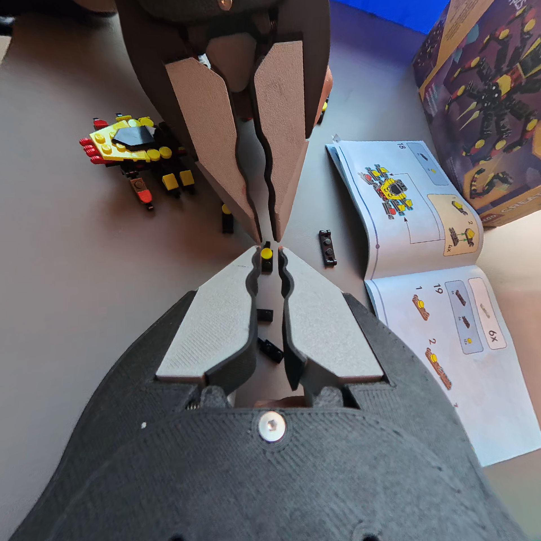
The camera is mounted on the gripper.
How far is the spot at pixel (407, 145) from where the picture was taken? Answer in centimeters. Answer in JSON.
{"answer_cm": 21.4}
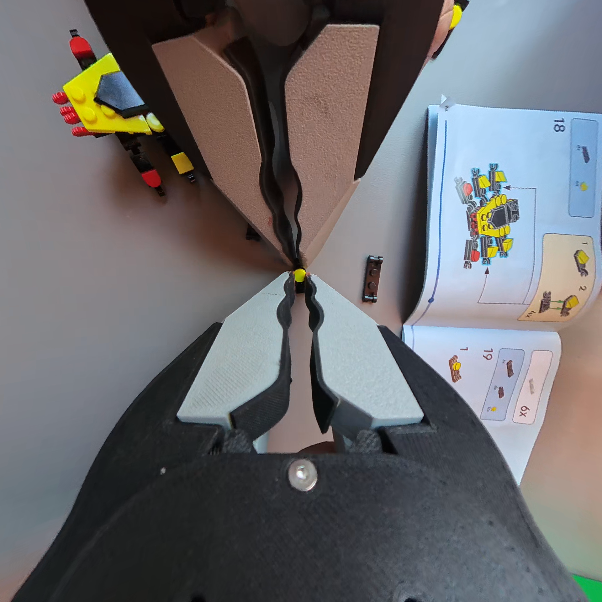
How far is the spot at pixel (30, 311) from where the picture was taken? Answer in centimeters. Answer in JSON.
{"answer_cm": 15.8}
